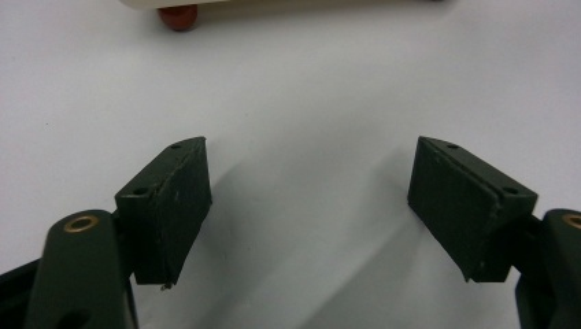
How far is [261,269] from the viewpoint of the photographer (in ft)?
0.313

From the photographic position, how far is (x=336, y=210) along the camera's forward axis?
104mm

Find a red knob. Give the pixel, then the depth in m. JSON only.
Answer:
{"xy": [178, 15], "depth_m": 0.130}

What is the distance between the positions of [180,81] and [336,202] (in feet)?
0.268

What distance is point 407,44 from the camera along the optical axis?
136 millimetres

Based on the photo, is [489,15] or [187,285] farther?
[489,15]

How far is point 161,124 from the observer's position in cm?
11.7

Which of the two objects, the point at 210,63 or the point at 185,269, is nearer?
the point at 185,269

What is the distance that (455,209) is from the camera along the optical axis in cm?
7.3

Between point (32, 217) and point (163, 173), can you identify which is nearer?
point (163, 173)

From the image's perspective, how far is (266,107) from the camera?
0.396 ft

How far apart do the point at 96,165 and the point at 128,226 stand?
0.059 meters

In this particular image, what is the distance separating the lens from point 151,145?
113 millimetres

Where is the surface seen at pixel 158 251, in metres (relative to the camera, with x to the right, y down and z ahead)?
(-0.029, 0.019, 0.066)

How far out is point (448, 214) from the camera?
75mm

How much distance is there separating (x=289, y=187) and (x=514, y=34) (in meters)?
0.132

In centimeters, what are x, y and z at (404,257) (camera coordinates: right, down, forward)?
(3.8, 3.0, 9.8)

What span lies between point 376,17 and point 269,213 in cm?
10.8
